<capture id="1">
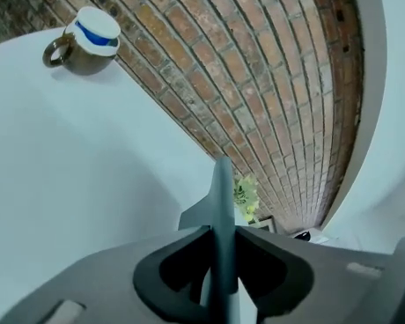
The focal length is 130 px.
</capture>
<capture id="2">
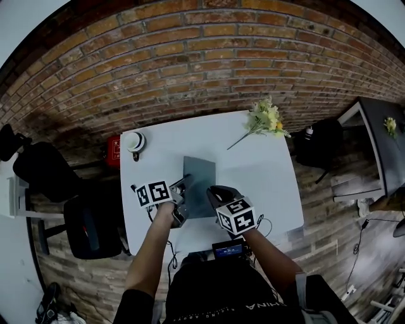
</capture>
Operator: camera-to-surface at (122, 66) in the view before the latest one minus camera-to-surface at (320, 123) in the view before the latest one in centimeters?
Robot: -10.4
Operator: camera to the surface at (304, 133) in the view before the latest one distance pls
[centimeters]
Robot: 49.1
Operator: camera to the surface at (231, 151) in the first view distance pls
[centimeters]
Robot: 59.0
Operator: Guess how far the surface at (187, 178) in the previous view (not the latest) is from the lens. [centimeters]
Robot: 31.1
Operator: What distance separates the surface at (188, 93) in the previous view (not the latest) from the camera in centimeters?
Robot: 41.1
